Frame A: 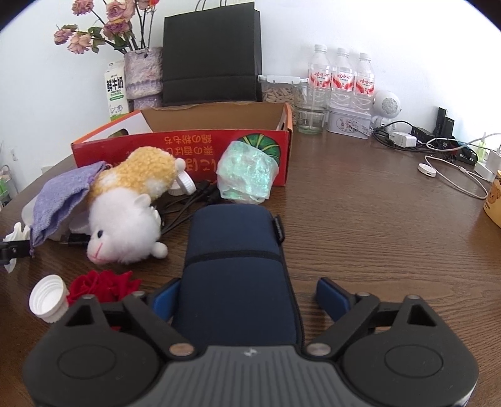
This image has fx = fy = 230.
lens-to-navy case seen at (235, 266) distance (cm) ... 14.1
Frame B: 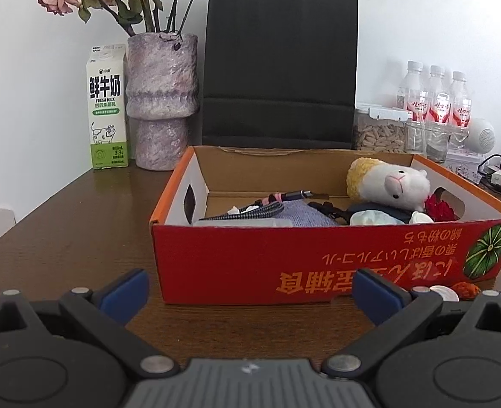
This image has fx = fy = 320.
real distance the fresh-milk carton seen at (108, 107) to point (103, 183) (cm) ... 14.5
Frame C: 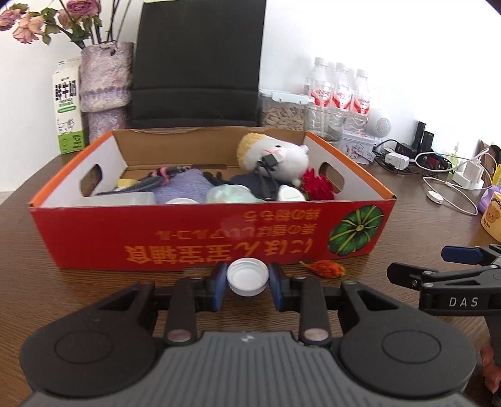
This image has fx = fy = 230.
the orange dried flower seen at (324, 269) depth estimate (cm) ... 19.5
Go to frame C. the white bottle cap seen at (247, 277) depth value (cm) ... 14.0
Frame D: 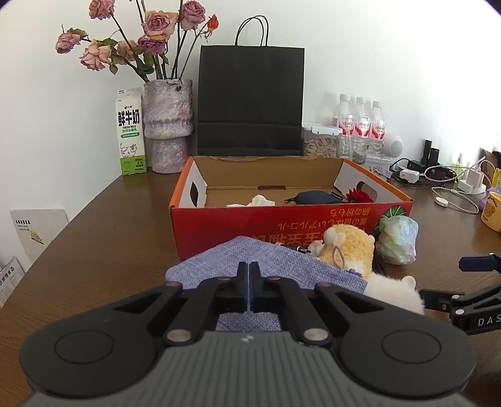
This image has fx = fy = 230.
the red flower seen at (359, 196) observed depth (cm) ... 35.7
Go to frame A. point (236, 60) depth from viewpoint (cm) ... 45.0
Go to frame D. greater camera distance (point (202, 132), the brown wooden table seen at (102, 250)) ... point (202, 132)
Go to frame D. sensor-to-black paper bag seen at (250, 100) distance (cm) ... 51.4
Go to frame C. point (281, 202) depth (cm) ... 16.3
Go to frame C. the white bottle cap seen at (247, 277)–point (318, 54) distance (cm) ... 57.7
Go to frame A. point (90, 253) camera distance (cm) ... 14.5
